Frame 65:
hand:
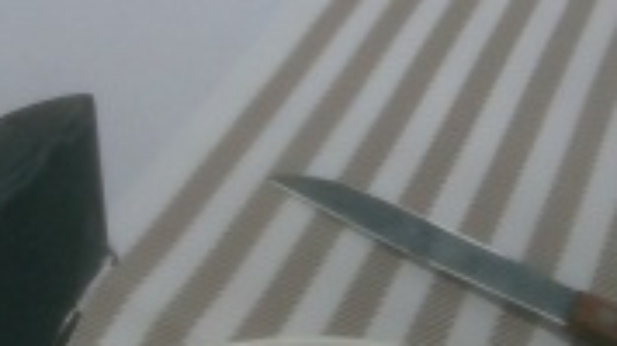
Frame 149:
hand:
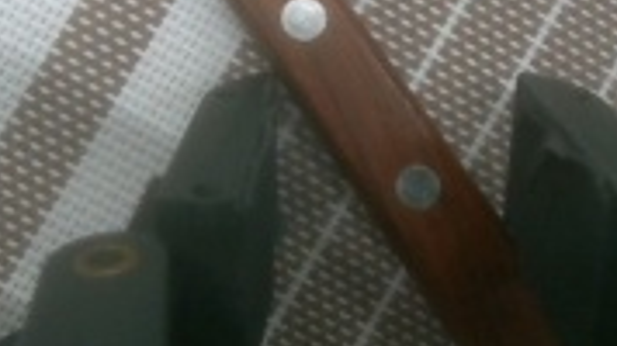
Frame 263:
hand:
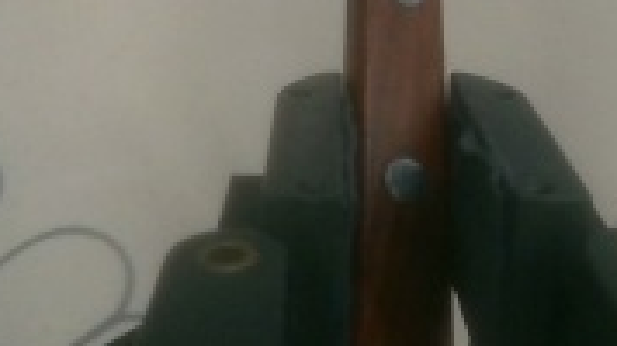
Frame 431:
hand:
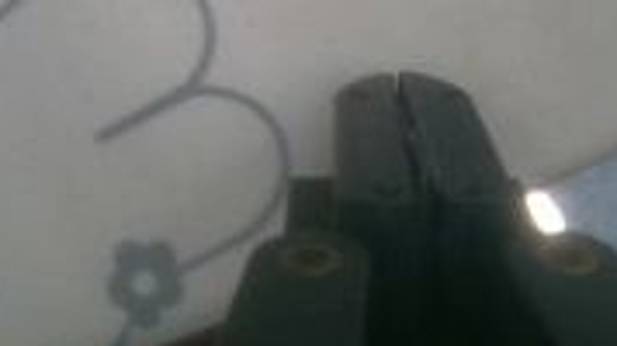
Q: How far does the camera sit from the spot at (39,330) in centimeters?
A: 11.7 centimeters
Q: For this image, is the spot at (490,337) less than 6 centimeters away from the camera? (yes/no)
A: No
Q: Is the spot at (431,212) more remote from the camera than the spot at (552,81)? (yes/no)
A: No
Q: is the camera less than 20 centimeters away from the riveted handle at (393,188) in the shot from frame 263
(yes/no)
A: Yes
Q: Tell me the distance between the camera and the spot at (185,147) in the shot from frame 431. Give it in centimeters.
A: 11.5 centimeters
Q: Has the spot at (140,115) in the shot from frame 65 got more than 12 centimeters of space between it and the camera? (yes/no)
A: Yes
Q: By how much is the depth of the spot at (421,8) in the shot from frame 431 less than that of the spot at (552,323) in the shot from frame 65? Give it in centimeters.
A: 12.7 centimeters
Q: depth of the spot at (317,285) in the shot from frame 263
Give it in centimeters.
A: 7.6 centimeters
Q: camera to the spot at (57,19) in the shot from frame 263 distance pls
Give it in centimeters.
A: 18.0 centimeters
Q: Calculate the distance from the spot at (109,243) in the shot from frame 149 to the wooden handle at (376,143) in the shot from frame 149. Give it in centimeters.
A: 3.7 centimeters
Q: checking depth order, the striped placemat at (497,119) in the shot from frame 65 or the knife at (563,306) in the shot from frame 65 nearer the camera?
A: The knife
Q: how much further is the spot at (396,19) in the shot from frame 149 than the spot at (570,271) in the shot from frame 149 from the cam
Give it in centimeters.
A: 3.4 centimeters
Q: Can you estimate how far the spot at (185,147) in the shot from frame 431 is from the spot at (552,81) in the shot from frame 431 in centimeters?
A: 5.7 centimeters
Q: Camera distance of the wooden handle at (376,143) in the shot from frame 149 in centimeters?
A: 9.4 centimeters
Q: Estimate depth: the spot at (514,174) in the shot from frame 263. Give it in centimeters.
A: 7.5 centimeters
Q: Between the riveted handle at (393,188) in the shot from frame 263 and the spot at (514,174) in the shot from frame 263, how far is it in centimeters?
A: 1.7 centimeters
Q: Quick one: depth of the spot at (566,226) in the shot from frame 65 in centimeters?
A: 26.1 centimeters
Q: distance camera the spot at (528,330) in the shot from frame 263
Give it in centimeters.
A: 7.6 centimeters
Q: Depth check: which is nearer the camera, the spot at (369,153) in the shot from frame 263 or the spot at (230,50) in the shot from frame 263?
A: The spot at (369,153) in the shot from frame 263
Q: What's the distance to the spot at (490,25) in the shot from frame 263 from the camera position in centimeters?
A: 18.5 centimeters
